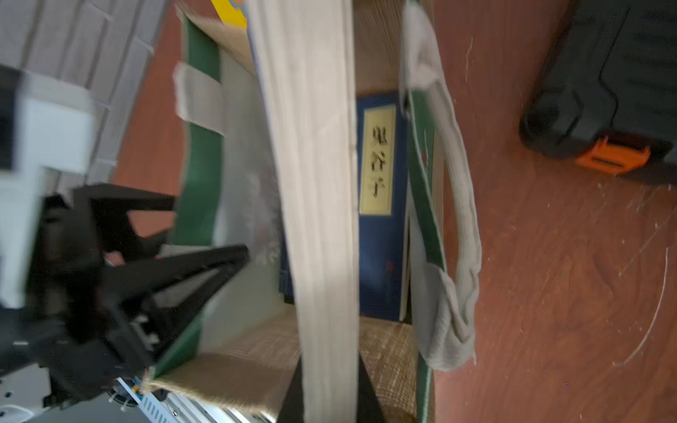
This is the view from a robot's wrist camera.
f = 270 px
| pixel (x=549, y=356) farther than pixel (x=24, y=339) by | 156 millimeters |
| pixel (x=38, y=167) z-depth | 116 millimeters |
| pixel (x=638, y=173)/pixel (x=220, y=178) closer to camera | pixel (x=220, y=178) |
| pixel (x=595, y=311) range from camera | 271 millimeters |
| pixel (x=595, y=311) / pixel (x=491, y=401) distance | 138 millimeters |
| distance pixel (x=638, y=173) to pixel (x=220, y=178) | 368 millimeters |
